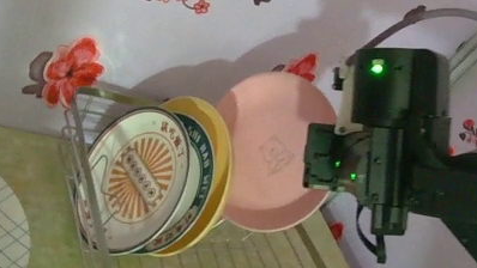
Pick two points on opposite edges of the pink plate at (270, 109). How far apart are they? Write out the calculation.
True span ≈ 20.1 cm
Edge pixels: (273, 72), (284, 228)
Apparent span = √((284 - 273)² + (228 - 72)²) = 156 px
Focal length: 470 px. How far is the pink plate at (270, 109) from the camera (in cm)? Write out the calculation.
Distance from the camera = focal length × true span / apparent span = 470 × 20.1 / 156 = 60.6 cm
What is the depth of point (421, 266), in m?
0.835
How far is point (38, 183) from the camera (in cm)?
59.2
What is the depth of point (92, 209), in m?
0.548
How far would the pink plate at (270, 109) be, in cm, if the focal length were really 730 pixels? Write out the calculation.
Distance from the camera = focal length × true span / apparent span = 730 × 20.1 / 156 = 94.1 cm
